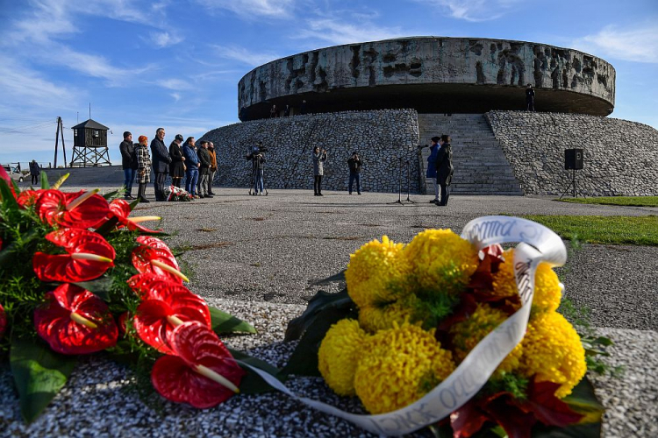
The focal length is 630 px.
Side to side, the width of the green leaf near <38, 374> is about 0.074 metres.
A grasp on the yellow chrysanthemum flower near <399, 368> requires a jaw opening of about 0.116 metres.
The green leaf near <38, 374> lies at roughly 0.798 metres from the camera.
